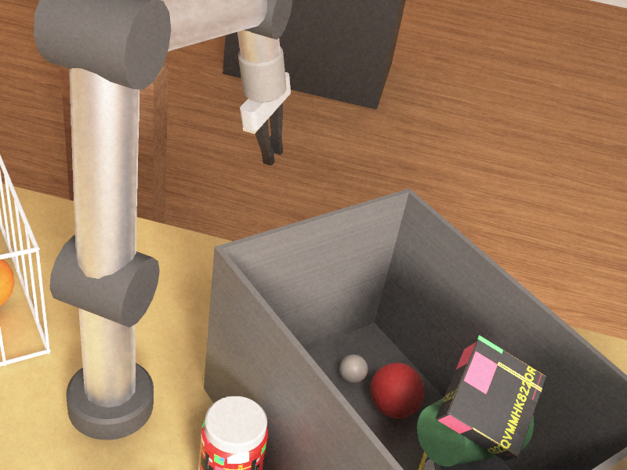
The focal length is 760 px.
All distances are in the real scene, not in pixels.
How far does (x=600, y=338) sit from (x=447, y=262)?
13.44 inches

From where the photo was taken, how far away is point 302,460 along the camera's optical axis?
727mm

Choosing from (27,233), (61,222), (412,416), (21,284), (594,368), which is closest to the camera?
(594,368)

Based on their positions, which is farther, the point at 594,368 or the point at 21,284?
the point at 21,284

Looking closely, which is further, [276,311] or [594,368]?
[276,311]

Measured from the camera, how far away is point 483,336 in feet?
2.791

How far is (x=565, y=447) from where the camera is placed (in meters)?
0.790

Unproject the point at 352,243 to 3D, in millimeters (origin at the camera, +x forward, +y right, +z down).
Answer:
(890, 45, 10)

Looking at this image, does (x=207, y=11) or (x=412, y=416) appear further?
(x=412, y=416)

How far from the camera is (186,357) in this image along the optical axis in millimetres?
939

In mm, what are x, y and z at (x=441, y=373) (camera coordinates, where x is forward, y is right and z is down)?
(933, 157, 169)

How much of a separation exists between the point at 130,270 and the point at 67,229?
1.401 ft

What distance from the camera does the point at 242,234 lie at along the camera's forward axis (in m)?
2.471

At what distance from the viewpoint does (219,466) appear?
29.18 inches

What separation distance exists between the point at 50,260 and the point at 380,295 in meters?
0.450

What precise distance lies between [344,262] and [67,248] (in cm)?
32.6

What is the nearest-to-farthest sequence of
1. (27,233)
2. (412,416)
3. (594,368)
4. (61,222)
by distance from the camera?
(594,368) < (27,233) < (412,416) < (61,222)

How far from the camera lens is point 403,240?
0.928 m

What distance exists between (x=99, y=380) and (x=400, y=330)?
385 millimetres

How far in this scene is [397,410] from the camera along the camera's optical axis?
2.858 feet

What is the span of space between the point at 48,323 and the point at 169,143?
1939 mm

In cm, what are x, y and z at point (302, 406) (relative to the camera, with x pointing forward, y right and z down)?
(69.7, -1.0, 15.6)

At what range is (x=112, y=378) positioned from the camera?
0.796m
